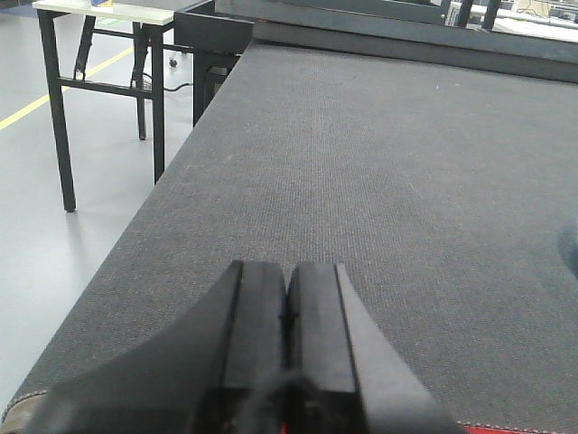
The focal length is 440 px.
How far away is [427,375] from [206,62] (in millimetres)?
1127

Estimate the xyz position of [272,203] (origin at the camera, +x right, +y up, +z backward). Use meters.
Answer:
(-0.005, -0.006, -0.389)

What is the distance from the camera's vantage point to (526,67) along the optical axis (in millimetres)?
946

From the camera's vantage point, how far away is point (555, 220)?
42.3cm

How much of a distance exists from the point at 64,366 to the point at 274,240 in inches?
6.44

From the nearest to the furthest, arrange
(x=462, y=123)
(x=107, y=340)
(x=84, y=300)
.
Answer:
(x=107, y=340) < (x=84, y=300) < (x=462, y=123)

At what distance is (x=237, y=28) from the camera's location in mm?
1193

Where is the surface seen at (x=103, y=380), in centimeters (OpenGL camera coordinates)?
(-2.5, -2.6, -6.4)

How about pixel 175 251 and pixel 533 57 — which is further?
pixel 533 57

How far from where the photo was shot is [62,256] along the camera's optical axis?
1.493 m

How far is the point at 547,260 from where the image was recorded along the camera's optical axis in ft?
1.176

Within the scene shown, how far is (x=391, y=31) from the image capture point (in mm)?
951

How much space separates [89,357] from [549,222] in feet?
1.320

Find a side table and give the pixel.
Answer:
(98, 54)

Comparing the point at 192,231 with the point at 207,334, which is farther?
the point at 192,231

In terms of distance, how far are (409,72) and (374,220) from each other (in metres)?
0.589

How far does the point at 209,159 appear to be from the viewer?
46.9 centimetres

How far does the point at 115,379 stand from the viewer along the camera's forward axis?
6.4 cm
